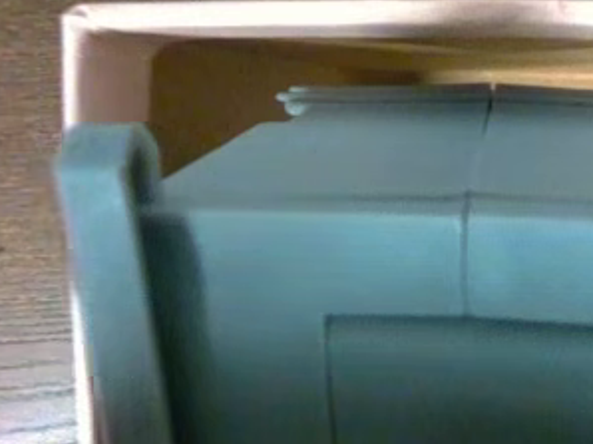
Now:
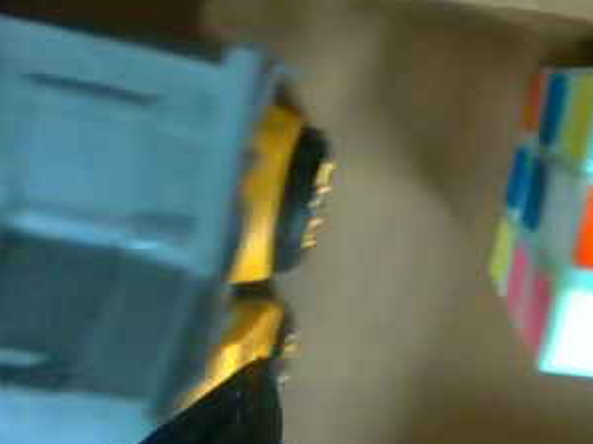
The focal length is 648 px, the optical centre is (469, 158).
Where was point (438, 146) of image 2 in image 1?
out of view
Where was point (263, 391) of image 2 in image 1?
on the gripper
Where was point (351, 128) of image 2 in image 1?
out of view
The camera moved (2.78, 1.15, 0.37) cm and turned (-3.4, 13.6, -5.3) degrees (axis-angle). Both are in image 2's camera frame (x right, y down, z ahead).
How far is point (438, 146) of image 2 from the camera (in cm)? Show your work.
Match in image 1: out of view, so can't triangulate
Depth by eye ~ 16.6 cm
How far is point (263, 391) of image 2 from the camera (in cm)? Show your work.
Match in image 1: it moves with the camera, so can't triangulate
Depth by eye ~ 9.0 cm
